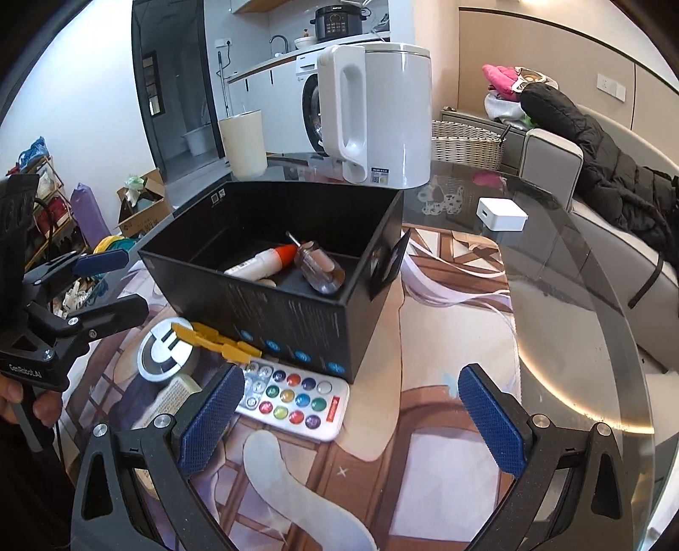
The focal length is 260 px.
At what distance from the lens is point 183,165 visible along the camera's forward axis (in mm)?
2386

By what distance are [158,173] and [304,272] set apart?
1.692 meters

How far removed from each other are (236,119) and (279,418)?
44.4 cm

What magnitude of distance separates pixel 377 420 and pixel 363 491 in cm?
4.3

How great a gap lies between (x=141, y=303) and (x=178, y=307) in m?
0.076

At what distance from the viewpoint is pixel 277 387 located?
146mm

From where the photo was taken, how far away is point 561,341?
16.2 centimetres

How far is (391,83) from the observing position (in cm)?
24.8

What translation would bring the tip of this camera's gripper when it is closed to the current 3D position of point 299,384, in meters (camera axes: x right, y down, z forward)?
(-0.033, 0.018, 0.018)

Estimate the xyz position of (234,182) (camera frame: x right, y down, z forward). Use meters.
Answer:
(-0.115, -0.108, 0.218)

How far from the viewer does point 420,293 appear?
20.4 centimetres

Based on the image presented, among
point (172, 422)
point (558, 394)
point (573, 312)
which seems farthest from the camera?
point (573, 312)

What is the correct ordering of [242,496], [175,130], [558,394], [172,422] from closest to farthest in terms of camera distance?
[172,422] < [242,496] < [558,394] < [175,130]

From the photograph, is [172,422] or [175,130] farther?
[175,130]

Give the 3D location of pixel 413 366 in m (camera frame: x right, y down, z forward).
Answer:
(0.039, 0.046, 0.160)

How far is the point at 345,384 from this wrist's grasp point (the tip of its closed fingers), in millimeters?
25

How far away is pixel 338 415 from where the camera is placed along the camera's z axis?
13.3 cm

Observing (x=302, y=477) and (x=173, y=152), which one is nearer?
(x=302, y=477)

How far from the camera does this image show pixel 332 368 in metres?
0.144

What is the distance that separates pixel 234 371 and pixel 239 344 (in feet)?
0.238

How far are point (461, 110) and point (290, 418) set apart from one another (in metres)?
1.490

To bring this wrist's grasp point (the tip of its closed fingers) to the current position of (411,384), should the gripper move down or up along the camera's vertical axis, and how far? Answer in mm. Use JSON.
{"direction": "down", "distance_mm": 19}

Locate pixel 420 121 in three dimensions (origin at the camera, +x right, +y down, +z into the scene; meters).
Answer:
(0.094, -0.238, 0.295)

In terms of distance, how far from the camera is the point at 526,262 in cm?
23.1

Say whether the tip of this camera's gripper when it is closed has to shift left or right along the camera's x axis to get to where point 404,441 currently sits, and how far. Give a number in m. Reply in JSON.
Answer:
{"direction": "right", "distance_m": 0.028}

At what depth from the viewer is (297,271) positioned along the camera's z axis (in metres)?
0.223

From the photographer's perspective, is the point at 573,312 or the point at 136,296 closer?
the point at 136,296
